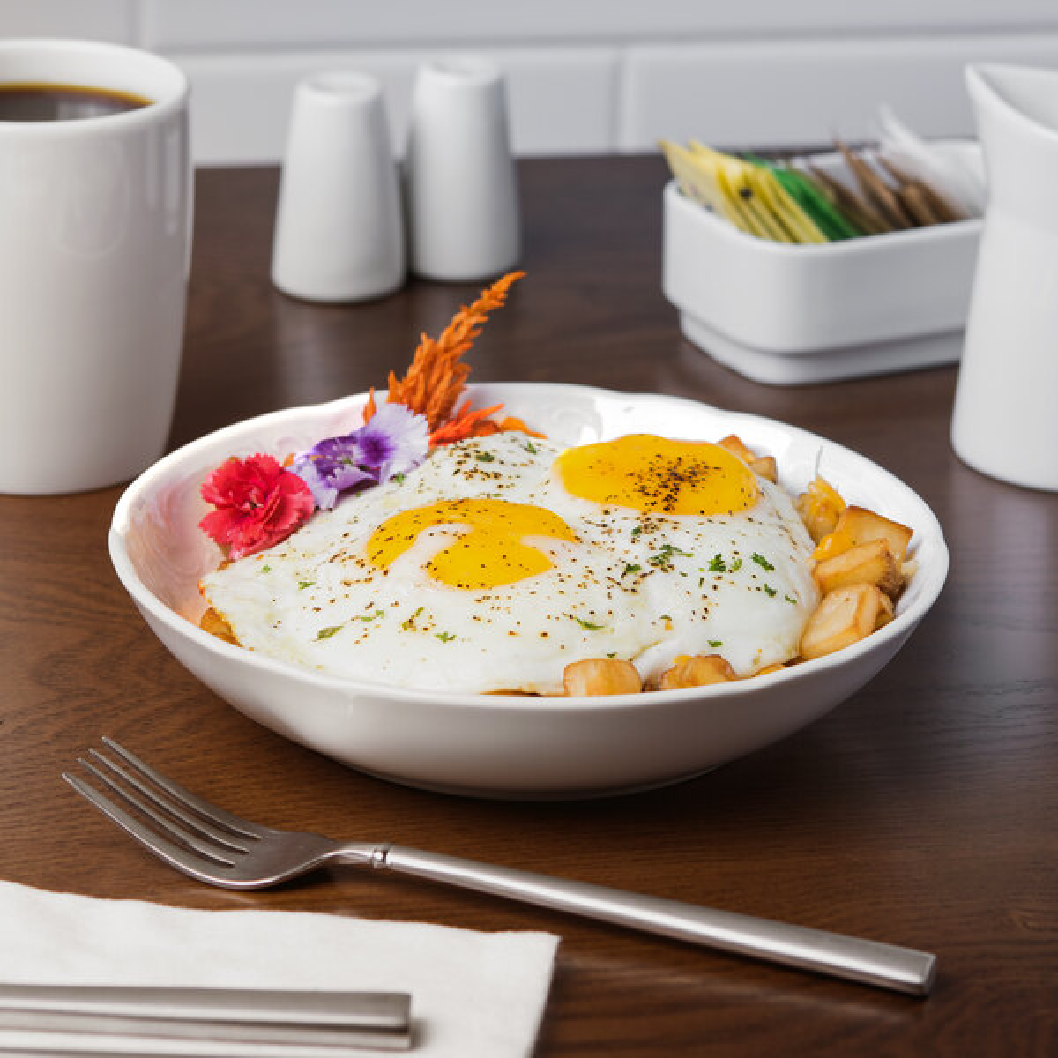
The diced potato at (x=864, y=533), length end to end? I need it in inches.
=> close to 0.9 inches
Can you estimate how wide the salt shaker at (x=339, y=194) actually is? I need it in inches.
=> 1.7 inches, roughly.
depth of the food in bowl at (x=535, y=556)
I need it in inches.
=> About 22.6 inches from the camera.
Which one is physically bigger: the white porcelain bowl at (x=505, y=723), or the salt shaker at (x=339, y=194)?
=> The white porcelain bowl is bigger in reality.
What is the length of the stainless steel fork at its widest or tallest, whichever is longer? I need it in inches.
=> Around 7.6 inches, longest side.
